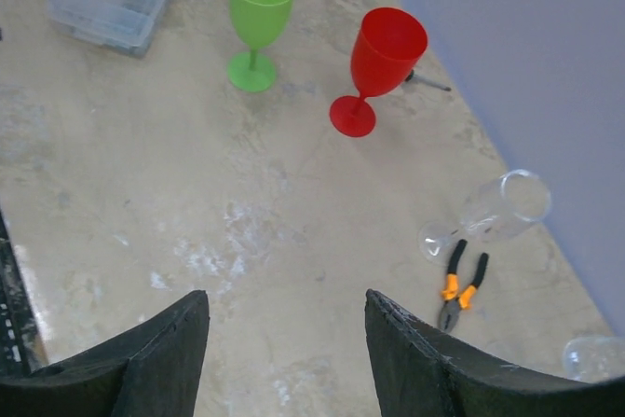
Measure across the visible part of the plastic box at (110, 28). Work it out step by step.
Physical size ~ 13.4 cm
Endpoints: (58, 28), (155, 28)
Size in pixels = 155 - 58 = 97 px
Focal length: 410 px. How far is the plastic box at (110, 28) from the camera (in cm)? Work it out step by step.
Distance = focal length * physical size / size in pixels = 410 * 13.4 / 97 = 56.6 cm
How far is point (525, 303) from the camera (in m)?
0.58
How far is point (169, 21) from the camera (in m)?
0.63
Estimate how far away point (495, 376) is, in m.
0.07
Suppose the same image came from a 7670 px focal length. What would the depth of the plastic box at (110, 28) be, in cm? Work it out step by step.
Distance = focal length * physical size / size in pixels = 7670 * 13.4 / 97 = 1059.6 cm
